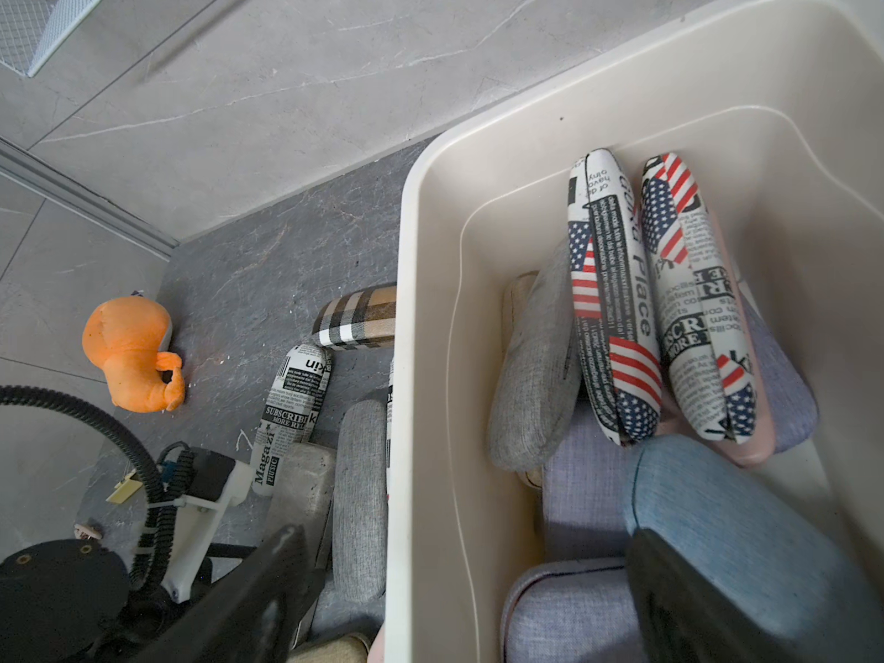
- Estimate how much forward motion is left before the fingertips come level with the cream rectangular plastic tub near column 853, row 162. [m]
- 0.115 meters.
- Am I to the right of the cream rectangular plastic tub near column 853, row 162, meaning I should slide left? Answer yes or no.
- No.
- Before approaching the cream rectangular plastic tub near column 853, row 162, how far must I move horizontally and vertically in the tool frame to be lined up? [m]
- Right by 0.166 meters, then up by 0.077 meters.
